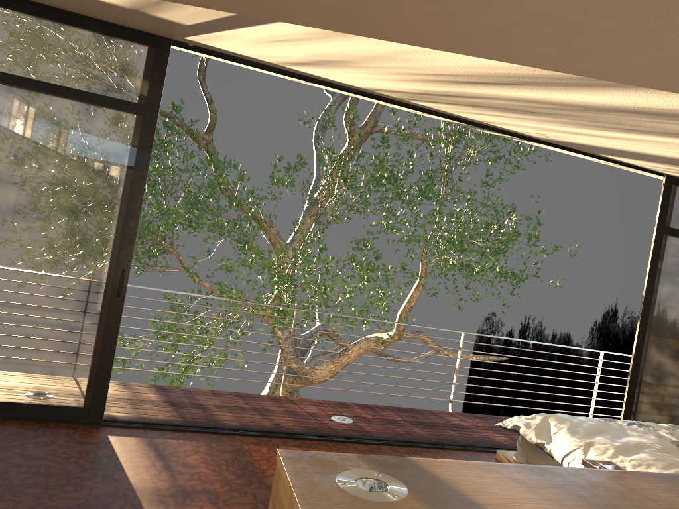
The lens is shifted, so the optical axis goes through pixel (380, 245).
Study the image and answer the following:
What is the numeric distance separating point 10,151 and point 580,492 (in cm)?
359

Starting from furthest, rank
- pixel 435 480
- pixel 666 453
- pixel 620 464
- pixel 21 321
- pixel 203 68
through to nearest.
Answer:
1. pixel 203 68
2. pixel 21 321
3. pixel 666 453
4. pixel 620 464
5. pixel 435 480

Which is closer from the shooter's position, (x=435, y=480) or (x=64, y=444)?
(x=435, y=480)

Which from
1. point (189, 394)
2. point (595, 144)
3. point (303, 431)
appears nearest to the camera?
point (595, 144)

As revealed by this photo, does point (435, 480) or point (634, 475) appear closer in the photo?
point (435, 480)

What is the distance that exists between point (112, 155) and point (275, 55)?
1.24m

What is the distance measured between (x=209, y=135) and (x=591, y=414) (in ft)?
28.4

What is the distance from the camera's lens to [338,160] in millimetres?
8067

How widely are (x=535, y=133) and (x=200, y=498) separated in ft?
10.4

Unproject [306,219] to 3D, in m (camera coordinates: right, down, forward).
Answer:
(-1.70, -0.59, 13.34)

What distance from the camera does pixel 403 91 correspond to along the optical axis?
3.60 m

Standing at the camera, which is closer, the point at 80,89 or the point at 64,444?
the point at 64,444

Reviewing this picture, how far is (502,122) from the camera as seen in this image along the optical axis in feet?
13.2

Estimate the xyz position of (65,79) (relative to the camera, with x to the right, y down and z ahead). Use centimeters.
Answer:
(-190, -101, 355)

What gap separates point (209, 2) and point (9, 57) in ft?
6.19

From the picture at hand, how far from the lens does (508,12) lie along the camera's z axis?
5.65 ft

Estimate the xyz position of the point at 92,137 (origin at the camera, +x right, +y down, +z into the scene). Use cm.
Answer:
(-177, -67, 361)

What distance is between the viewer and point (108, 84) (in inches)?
143

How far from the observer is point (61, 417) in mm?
3633

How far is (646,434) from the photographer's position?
356 cm

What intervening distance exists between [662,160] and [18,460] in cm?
427

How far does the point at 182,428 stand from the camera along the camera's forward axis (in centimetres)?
388

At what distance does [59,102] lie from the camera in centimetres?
354
